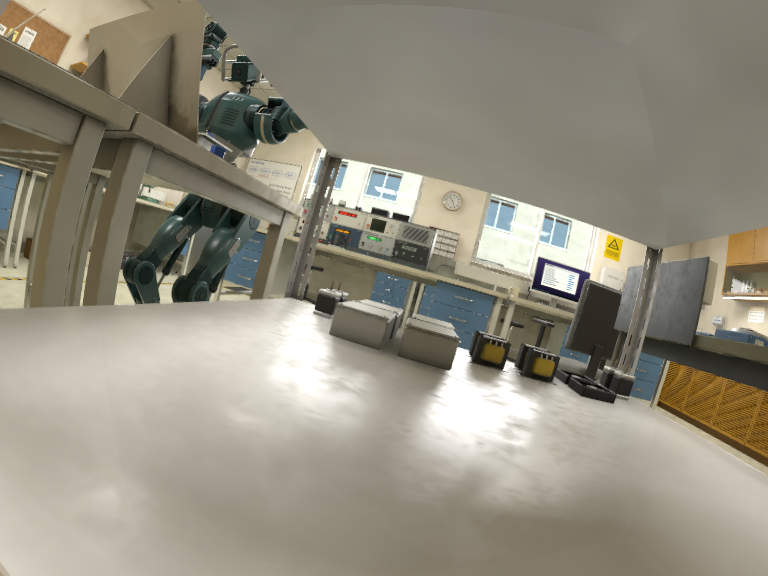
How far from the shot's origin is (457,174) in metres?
0.777

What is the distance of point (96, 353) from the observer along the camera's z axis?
0.219 metres

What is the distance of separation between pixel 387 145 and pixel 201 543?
2.411 feet

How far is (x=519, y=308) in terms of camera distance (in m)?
3.112

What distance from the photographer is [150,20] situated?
47.3 cm

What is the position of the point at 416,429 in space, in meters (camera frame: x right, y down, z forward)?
(0.028, 0.120, 0.289)

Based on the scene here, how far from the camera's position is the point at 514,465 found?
0.830 ft

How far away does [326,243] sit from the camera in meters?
3.122

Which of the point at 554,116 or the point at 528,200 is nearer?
the point at 554,116

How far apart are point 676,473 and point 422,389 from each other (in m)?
0.322

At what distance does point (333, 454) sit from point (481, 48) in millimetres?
404

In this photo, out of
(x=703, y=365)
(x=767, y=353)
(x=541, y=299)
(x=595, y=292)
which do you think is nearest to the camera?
(x=767, y=353)

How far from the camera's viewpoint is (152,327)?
1.083ft

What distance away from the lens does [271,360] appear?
36.5cm

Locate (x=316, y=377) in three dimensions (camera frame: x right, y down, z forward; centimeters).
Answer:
(-6.9, 9.1, 35.6)

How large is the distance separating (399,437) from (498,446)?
0.096 meters

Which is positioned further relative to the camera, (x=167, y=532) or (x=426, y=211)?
(x=426, y=211)

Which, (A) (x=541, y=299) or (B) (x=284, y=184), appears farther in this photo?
(B) (x=284, y=184)

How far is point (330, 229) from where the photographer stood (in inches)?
122.68

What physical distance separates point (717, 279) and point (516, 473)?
5.929 m

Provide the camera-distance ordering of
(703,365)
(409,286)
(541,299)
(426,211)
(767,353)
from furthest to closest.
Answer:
1. (426,211)
2. (409,286)
3. (541,299)
4. (703,365)
5. (767,353)

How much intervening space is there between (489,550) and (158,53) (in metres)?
0.803

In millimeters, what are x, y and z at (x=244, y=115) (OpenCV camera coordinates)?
(-512, -633, 1153)
